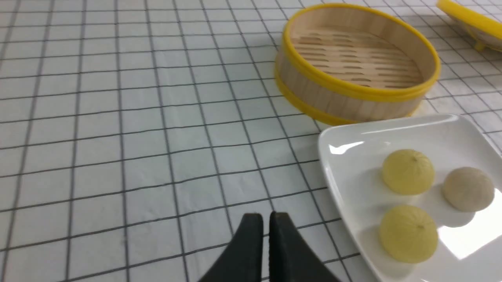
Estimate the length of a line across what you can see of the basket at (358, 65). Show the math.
Physical size: about 19.4 cm
Edges: (281, 47), (429, 88)
Size in the image = sqrt((429 - 281)^2 + (88 - 47)^2) = 154 px
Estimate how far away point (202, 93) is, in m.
0.476
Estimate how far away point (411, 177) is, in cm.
37.1
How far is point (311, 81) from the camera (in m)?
0.437
